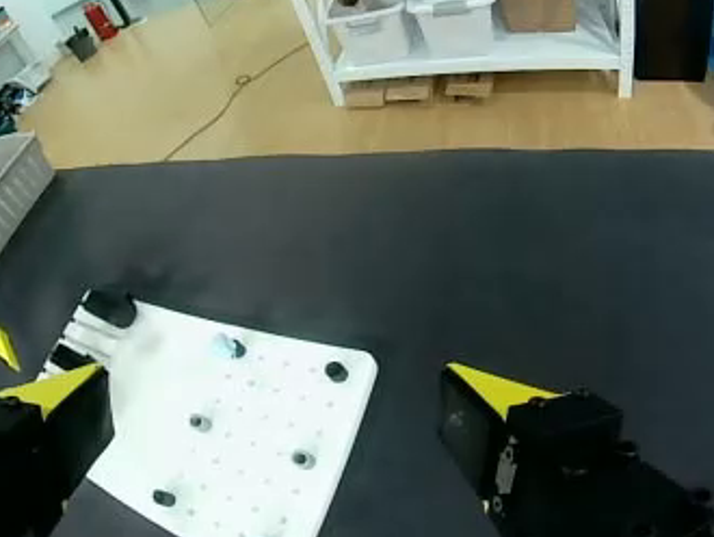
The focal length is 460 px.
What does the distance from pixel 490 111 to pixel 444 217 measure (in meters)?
1.345

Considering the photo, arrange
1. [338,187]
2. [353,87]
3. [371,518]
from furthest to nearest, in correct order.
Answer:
[353,87] > [338,187] > [371,518]

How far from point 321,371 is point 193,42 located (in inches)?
124.13

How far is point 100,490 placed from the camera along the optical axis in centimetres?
28.0

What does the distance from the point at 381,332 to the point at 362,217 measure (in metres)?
0.107

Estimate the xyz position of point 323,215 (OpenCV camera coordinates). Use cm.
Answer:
(-2.8, -4.5, 38.5)

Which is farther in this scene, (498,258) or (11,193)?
(11,193)

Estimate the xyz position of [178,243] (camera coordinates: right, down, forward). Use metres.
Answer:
(-0.171, -0.022, 0.417)

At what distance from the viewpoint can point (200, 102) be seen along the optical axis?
2.174 m

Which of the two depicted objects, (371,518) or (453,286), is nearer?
(371,518)

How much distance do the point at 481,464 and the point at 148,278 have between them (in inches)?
15.15

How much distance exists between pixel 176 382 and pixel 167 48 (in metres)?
3.266

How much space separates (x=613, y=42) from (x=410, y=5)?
76.2 cm

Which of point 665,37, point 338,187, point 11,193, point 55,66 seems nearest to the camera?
point 338,187

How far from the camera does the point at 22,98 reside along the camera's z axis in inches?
126.92

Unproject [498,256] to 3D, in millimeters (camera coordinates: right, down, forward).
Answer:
(100, -7, 314)

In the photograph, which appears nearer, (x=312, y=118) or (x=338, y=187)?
(x=338, y=187)

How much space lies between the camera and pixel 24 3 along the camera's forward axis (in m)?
3.183

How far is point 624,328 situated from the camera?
0.836 feet

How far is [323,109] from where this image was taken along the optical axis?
5.966 feet

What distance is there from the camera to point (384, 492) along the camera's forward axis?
243mm

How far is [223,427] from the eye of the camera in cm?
28.7

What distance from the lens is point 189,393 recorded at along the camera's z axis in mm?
309
